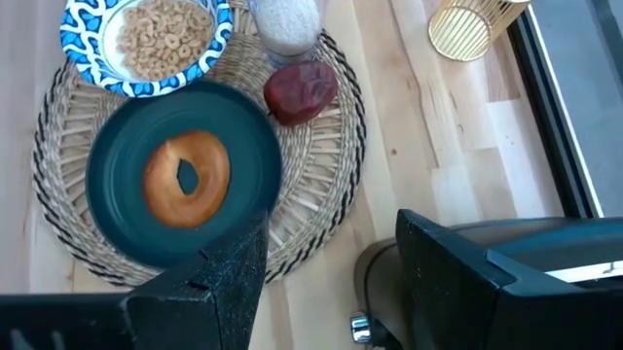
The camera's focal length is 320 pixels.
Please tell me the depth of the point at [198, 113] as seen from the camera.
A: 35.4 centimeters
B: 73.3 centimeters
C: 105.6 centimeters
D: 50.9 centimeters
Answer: A: 35.4 centimeters
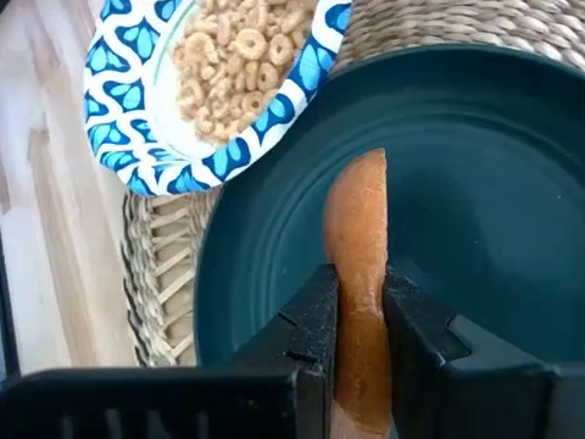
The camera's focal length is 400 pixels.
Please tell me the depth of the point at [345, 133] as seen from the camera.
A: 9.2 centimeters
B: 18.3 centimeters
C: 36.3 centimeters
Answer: B: 18.3 centimeters
